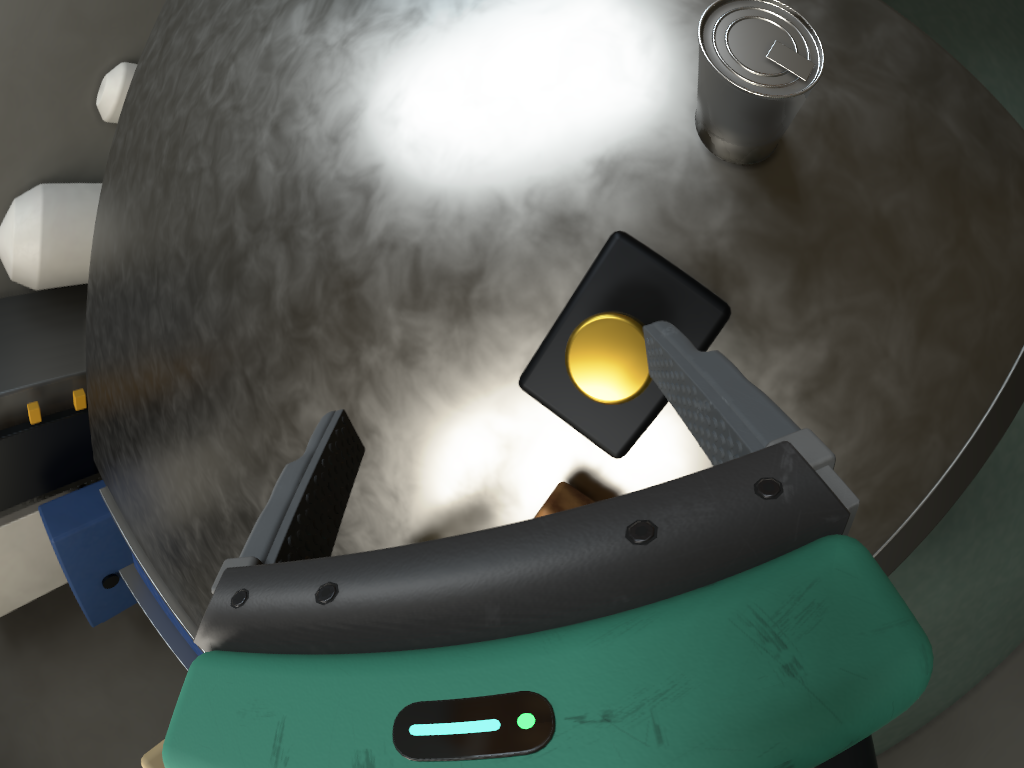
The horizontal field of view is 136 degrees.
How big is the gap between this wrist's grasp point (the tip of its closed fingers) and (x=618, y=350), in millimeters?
117

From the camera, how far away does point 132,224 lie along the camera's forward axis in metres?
0.635

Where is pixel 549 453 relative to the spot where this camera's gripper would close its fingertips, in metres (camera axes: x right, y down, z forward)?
(0.039, 0.059, 0.228)

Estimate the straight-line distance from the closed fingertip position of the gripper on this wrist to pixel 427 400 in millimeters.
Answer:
276

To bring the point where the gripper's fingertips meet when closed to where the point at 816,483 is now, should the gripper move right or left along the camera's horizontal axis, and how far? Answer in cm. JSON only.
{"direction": "right", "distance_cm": 5.2}

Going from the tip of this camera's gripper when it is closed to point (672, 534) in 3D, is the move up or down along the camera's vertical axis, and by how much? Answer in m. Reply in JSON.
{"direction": "down", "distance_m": 0.018}

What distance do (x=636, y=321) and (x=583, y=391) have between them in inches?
2.08

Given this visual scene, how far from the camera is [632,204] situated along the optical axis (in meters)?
0.309

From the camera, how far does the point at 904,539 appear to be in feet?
0.863

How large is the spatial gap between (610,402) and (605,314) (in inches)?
2.07

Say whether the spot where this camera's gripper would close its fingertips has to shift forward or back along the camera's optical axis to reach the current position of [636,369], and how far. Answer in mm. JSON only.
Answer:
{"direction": "forward", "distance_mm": 91}

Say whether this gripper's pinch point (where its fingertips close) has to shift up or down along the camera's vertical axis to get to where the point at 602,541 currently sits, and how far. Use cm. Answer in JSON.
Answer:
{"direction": "down", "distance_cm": 2.0}

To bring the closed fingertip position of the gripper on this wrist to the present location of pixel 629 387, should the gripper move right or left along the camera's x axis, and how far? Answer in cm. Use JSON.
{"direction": "right", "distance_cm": 7.5}

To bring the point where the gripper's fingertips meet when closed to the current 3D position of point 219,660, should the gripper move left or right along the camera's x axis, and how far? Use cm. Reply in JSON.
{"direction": "left", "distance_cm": 4.2}

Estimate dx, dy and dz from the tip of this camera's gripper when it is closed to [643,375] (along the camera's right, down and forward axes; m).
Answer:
(0.082, -0.008, 0.090)

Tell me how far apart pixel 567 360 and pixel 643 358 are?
0.046 m

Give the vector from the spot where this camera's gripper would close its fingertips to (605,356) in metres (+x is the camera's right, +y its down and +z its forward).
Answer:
(0.061, -0.019, 0.096)

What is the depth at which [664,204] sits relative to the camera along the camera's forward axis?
300mm

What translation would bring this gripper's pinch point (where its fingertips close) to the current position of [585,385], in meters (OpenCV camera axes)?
(0.050, -0.002, 0.104)

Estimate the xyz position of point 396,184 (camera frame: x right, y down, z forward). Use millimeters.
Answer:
(-113, -195, 380)
